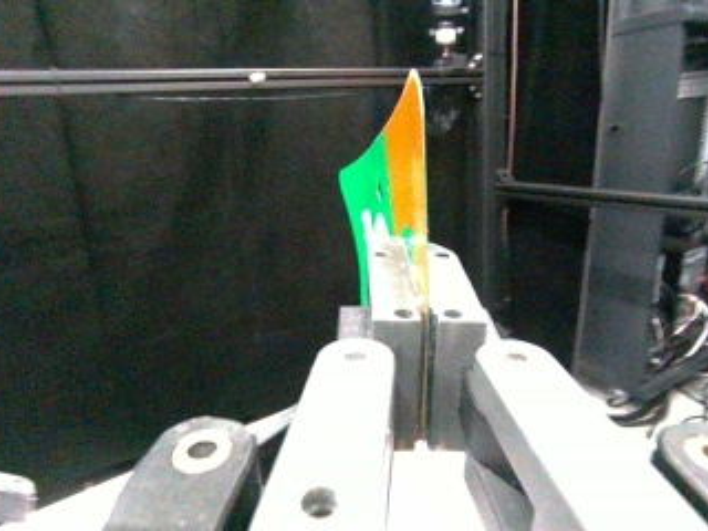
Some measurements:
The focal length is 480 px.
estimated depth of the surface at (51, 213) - 957 millimetres.
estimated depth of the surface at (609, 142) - 1323 millimetres.
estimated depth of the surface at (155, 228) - 1053 millimetres.
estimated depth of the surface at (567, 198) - 1161 millimetres.
